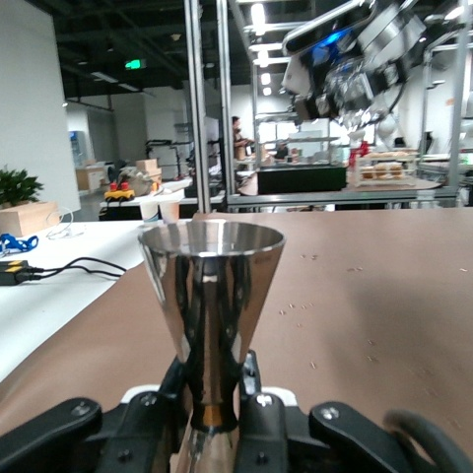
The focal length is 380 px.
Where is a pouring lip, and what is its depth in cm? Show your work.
Pixel: (150, 232)
Endpoints: (138, 237), (285, 237)
Size in pixels = 285 - 138 = 147 px
Real size ~ 4.7 cm
Distance from the camera = focal length * real size / size in pixels = 380 * 4.7 / 147 = 12.1 cm
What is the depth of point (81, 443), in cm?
10.5
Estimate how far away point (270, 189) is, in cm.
208.4
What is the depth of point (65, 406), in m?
0.11
